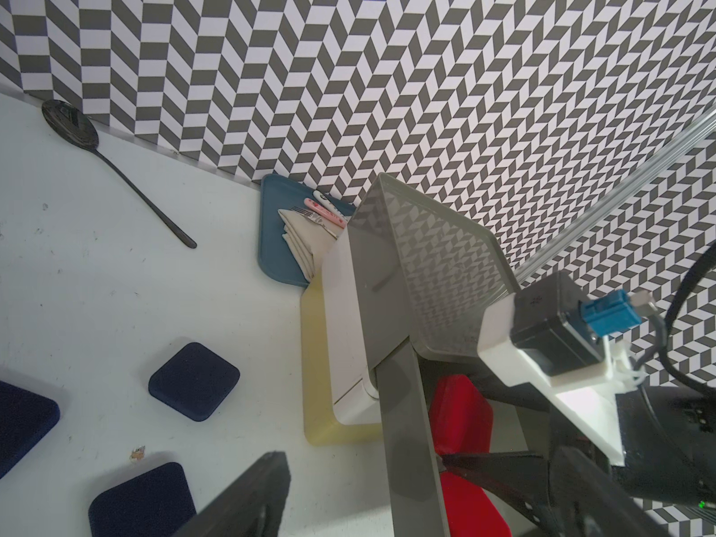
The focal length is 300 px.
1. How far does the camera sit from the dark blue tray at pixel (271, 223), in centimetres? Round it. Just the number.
49
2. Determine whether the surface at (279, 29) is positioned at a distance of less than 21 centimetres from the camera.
Nope
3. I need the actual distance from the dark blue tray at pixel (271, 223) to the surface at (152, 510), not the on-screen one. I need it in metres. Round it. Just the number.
0.34
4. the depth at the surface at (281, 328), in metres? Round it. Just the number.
0.41
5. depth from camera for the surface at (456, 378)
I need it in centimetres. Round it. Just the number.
22
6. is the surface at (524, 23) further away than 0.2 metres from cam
Yep
